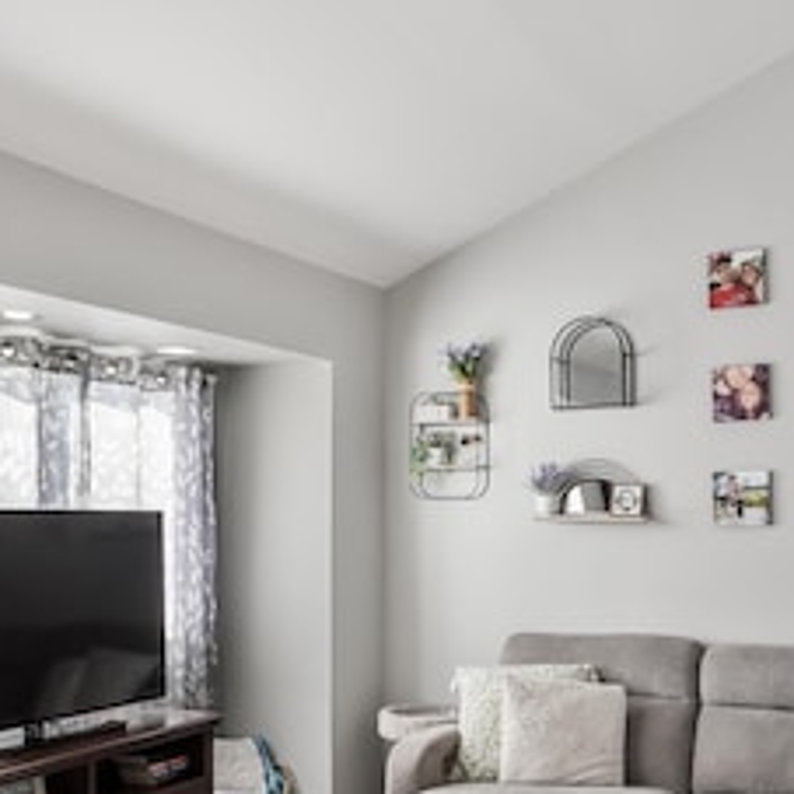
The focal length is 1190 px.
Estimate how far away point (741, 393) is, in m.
4.477
